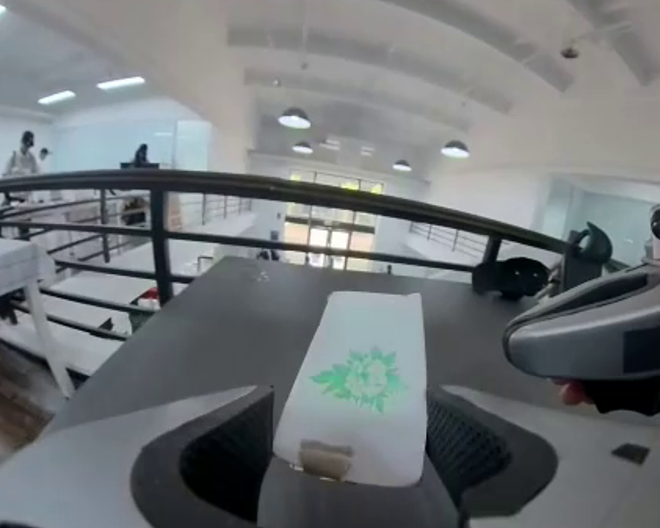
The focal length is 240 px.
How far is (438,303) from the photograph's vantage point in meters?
0.62

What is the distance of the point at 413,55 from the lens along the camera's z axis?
321.5cm

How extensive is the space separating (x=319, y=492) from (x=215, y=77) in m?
5.17

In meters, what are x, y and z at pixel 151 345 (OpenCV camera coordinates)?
(-0.270, 0.119, 0.305)

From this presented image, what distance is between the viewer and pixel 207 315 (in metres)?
0.41

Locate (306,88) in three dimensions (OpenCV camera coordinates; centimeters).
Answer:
(-58.0, -391.4, 464.7)

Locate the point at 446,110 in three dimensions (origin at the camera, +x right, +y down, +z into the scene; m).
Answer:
(2.541, -3.503, 4.470)

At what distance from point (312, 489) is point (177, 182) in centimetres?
91.8

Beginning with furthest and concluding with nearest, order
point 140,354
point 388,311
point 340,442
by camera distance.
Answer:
1. point 140,354
2. point 388,311
3. point 340,442

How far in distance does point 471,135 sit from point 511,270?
19.019 ft

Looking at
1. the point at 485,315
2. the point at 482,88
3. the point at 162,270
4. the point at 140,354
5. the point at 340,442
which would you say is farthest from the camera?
the point at 482,88

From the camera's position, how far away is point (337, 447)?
0.07 m

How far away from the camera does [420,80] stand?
12.116 ft

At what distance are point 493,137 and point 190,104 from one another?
5.86 metres

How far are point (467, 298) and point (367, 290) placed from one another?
0.34 metres

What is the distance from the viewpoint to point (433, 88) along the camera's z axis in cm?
387.0

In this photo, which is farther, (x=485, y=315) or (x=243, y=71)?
(x=243, y=71)

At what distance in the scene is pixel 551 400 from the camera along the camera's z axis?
0.25 meters

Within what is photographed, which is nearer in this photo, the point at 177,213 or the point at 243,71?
the point at 177,213

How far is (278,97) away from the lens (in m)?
5.11

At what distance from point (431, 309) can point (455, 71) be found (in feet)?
16.01

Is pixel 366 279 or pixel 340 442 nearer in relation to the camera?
pixel 340 442

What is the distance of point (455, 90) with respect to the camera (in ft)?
12.13
